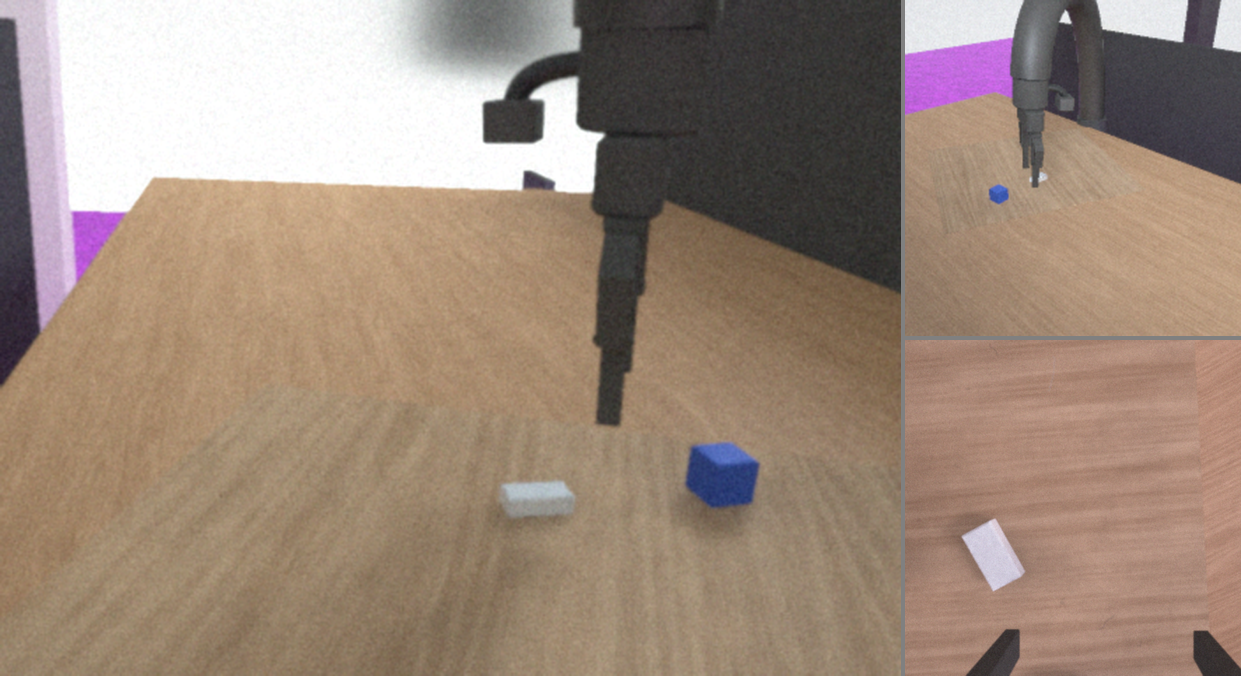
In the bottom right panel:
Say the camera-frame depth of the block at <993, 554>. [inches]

Approximately 7.1 inches.

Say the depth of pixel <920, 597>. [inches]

Approximately 7.8 inches.

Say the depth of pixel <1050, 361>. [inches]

Approximately 7.1 inches.

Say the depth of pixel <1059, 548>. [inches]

Approximately 7.4 inches.

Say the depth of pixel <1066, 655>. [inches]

Approximately 7.6 inches.

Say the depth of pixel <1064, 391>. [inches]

Approximately 7.1 inches.

